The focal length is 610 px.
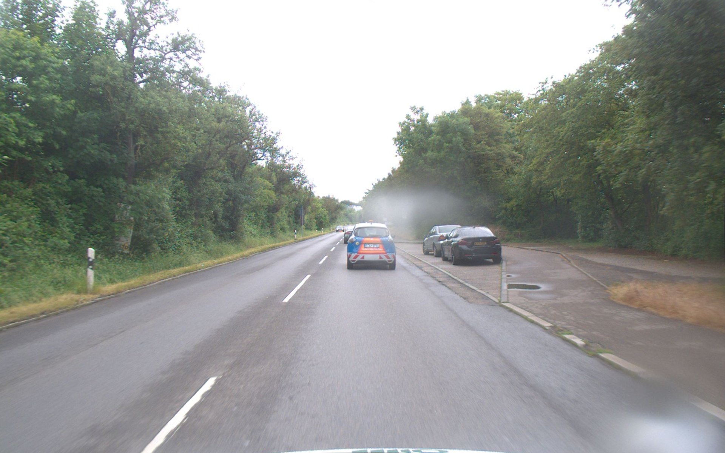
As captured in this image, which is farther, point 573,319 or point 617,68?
point 617,68

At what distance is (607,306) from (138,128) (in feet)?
52.5

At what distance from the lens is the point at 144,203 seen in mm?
22283

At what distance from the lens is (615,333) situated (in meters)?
8.61

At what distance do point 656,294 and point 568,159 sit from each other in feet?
82.8

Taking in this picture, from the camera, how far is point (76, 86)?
21.4 m

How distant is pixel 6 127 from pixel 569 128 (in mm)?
26142

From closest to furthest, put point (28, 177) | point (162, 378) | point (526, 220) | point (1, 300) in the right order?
point (162, 378) → point (1, 300) → point (28, 177) → point (526, 220)

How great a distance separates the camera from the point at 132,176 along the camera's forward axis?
2362cm

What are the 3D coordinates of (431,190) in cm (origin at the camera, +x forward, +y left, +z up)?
(6001, -622, 304)

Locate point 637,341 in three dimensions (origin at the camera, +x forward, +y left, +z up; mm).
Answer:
(7908, -3488, -1470)

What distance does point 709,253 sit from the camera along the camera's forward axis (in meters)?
25.6

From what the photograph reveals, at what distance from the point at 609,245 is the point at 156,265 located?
27.6 m

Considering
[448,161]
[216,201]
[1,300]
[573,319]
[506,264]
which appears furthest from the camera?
[448,161]

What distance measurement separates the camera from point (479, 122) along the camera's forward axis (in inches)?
2083

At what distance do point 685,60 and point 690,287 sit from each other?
16.6ft

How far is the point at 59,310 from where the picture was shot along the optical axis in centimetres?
1169

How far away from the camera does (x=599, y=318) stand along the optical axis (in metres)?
9.94

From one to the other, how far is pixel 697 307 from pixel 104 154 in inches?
764

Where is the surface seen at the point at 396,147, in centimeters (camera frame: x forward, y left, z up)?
(6018, -279, 705)

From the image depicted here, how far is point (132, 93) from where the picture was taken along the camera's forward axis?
2161cm

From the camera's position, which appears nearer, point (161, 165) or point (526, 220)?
point (161, 165)

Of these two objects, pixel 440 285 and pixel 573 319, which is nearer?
pixel 573 319
